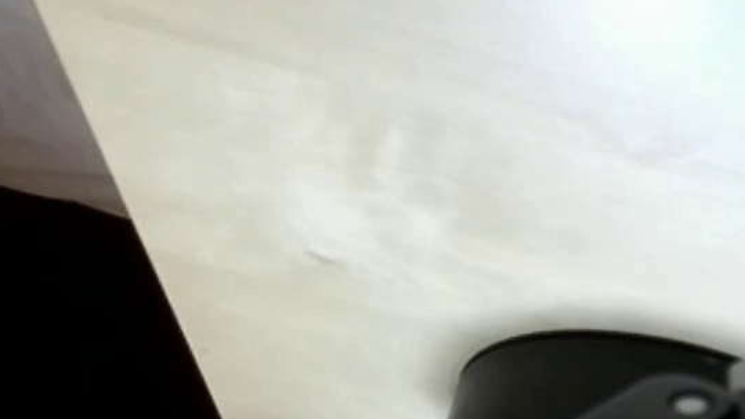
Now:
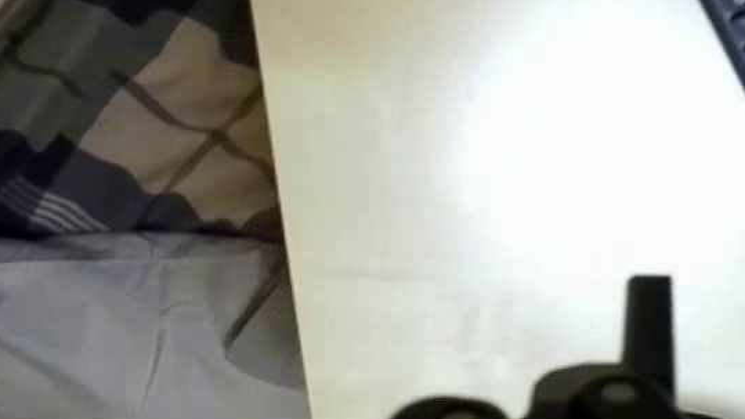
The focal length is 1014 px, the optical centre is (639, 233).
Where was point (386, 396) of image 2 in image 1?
[241, 219]
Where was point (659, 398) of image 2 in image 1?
on the gripper
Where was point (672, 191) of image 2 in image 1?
out of view
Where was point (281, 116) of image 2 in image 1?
out of view
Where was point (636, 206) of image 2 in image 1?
[691, 17]
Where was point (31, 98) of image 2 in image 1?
out of view
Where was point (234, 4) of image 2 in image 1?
out of view
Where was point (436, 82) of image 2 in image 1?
out of view
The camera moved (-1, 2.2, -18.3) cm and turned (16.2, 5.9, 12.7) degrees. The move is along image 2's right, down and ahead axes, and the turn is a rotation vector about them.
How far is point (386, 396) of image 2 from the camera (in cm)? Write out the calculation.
Same point in image 1: (241, 219)
Lens distortion: small
Without the rotation = (241, 219) rotated by (-16.2, -5.9, -12.7) degrees = (132, 629)
Disparity in x = 132 − 386 = -254 px
Pixels from centre = 132 − 639 = -507 px
Depth = (focal length × move right − pixels from centre × move ahead) / disparity = (1014 × (-1) − (-507) × (-18.3)) / (-254) = (-1014 − 9278.1) / (-254) = -10292.1 / (-254) = 40.5 cm
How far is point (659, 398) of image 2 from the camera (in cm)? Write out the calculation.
Same point in image 1: it moves with the camera, so can't triangulate
Depth by eye ≈ 12.3 cm
